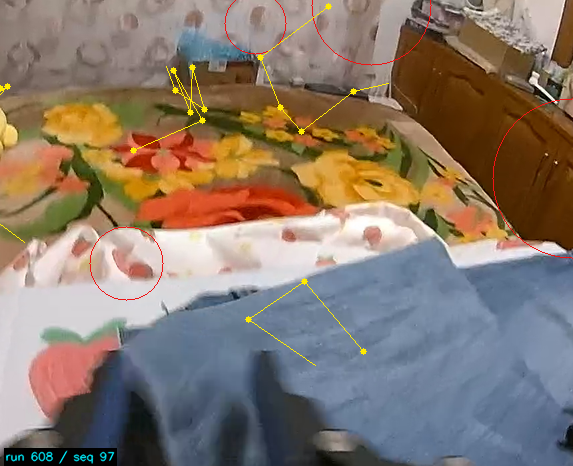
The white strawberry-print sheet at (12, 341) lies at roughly 20 centimetres from the camera.
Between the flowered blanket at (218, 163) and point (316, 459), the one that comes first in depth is point (316, 459).
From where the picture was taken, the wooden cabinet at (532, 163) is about 132 centimetres away.
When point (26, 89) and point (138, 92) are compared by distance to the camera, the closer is point (138, 92).
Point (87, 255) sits 45 centimetres from the camera.
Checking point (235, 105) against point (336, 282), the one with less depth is point (336, 282).
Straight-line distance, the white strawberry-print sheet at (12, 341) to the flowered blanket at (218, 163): 72 centimetres.
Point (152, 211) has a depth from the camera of 71 centimetres.
